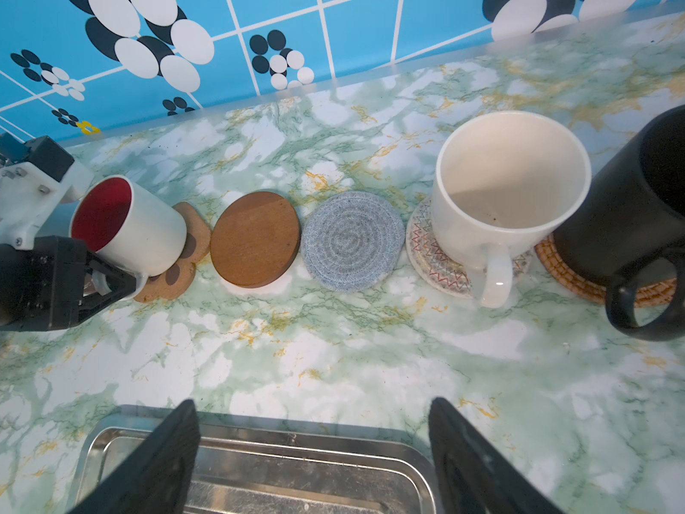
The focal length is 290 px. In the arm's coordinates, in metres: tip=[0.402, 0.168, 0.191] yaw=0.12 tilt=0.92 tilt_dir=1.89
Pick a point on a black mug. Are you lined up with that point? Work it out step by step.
Black mug: at (644, 200)
Where the gripper would land if lowered vertically: (357, 401)
Offset right in the picture ≈ 0.178 m
Offset up in the picture ≈ 0.100 m
Picture right, in the arm's axes = (cos(yaw), sin(yaw)) = (cos(0.12), sin(0.12)) = (0.993, 0.120)
Picture up, in the arm's axes = (-sin(yaw), cos(yaw)) = (-0.120, 0.993)
Move = offset right × picture right + offset up × picture up = 0.178 × (0.993, 0.120) + 0.100 × (-0.120, 0.993) = (0.165, 0.121) m
New position = tip + move = (0.402, 0.168) + (0.165, 0.121) = (0.567, 0.289) m
Length of the move = √(0.165² + 0.121²) = 0.205 m
Lined up (within 0.02 m)? 0.205 ≥ 0.02, so no
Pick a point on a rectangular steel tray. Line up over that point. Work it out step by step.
Rectangular steel tray: at (279, 467)
Where the gripper would land if lowered vertically: (357, 401)
Offset right in the picture ≈ -0.070 m
Offset up in the picture ≈ -0.049 m
Picture right, in the arm's axes = (cos(yaw), sin(yaw)) = (cos(0.12), sin(0.12)) = (0.993, 0.120)
Picture up, in the arm's axes = (-sin(yaw), cos(yaw)) = (-0.120, 0.993)
Move = offset right × picture right + offset up × picture up = -0.070 × (0.993, 0.120) + (-0.049) × (-0.120, 0.993) = (-0.064, -0.057) m
New position = tip + move = (0.402, 0.168) + (-0.064, -0.057) = (0.338, 0.111) m
Length of the move = √((-0.064)² + (-0.057)²) = 0.086 m
Lined up already (within 0.02 m)? 0.086 ≥ 0.02, so no
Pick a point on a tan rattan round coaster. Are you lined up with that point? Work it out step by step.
Tan rattan round coaster: at (568, 271)
Where the gripper would land if lowered vertically: (357, 401)
Offset right in the picture ≈ 0.184 m
Offset up in the picture ≈ 0.095 m
Picture right, in the arm's axes = (cos(yaw), sin(yaw)) = (cos(0.12), sin(0.12)) = (0.993, 0.120)
Picture up, in the arm's axes = (-sin(yaw), cos(yaw)) = (-0.120, 0.993)
Move = offset right × picture right + offset up × picture up = 0.184 × (0.993, 0.120) + 0.095 × (-0.120, 0.993) = (0.171, 0.116) m
New position = tip + move = (0.402, 0.168) + (0.171, 0.116) = (0.573, 0.284) m
Length of the move = √(0.171² + 0.116²) = 0.207 m
Lined up (within 0.02 m)? 0.207 ≥ 0.02, so no
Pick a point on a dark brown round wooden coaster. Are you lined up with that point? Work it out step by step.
Dark brown round wooden coaster: at (255, 238)
Where the gripper would land if lowered vertically: (357, 401)
Offset right in the picture ≈ -0.102 m
Offset up in the picture ≈ 0.156 m
Picture right, in the arm's axes = (cos(yaw), sin(yaw)) = (cos(0.12), sin(0.12)) = (0.993, 0.120)
Picture up, in the arm's axes = (-sin(yaw), cos(yaw)) = (-0.120, 0.993)
Move = offset right × picture right + offset up × picture up = -0.102 × (0.993, 0.120) + 0.156 × (-0.120, 0.993) = (-0.120, 0.143) m
New position = tip + move = (0.402, 0.168) + (-0.120, 0.143) = (0.282, 0.311) m
Length of the move = √((-0.120)² + 0.143²) = 0.187 m
Lined up (within 0.02 m)? 0.187 ≥ 0.02, so no
